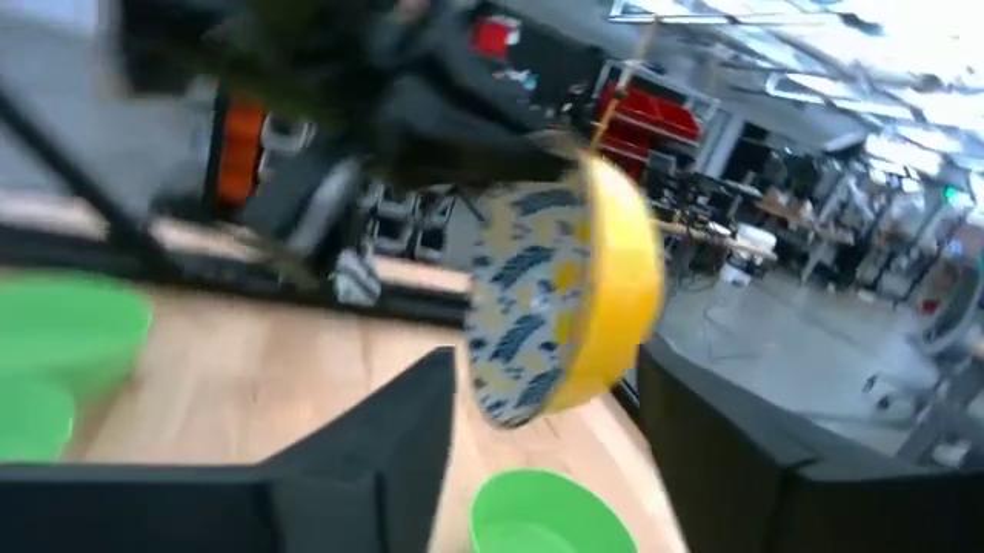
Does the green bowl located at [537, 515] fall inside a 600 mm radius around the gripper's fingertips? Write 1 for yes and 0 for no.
1
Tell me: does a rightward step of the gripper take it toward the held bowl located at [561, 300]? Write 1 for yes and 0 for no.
1
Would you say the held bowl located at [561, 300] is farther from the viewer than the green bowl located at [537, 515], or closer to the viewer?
closer
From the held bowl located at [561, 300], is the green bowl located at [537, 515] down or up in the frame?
down
